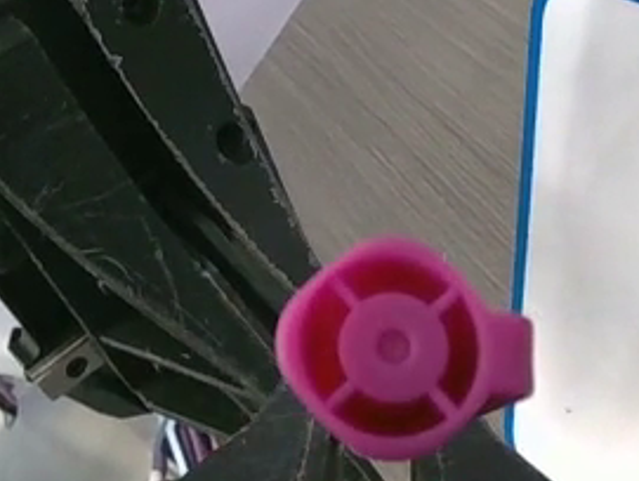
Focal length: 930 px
distance from pixel (x=498, y=328) to pixel (x=562, y=269)? (in metres) A rough figure will do.
0.25

What distance is pixel (x=498, y=328) from the camera at? (in metres) A rough figure will do.
0.08

I want the one farther from the camera, pixel (x=562, y=269) or pixel (x=458, y=1).
pixel (x=458, y=1)

What's the depth of pixel (x=147, y=130) in this frame? (in metres) A rough figure will do.
0.19

What distance is pixel (x=102, y=97) from the camera at? (in metres) A rough figure will do.
0.18

What's the spatial distance between pixel (x=458, y=1) and pixel (x=102, y=97)? (in metres) A rough figure will do.
0.42

